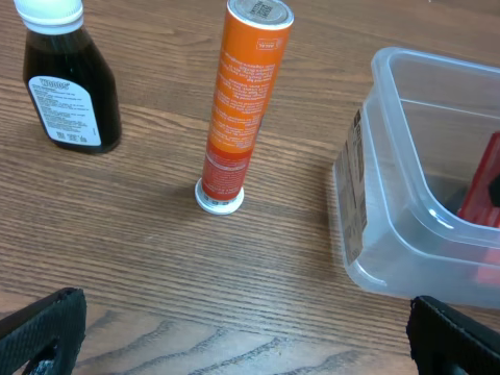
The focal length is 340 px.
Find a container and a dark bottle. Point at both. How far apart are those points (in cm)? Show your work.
Container: at (443, 100), depth ≈ 22.9 cm
Dark bottle: at (68, 74), depth ≈ 18.7 cm
Gap in the image plane ≈ 23.4 cm
Depth gap = 22.9 - 18.7 = 4.2 cm
Distance = sqrt(gap in the image plane^2 + depth gap^2) = sqrt(23.4^2 + 4.2^2) = 23.8 cm
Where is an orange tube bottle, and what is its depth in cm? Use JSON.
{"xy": [259, 19], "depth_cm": 12.9}
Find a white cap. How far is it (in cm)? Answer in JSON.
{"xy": [51, 16], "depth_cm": 16.3}
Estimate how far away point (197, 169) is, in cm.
25.4
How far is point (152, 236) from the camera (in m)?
0.22
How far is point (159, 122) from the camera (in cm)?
27.4
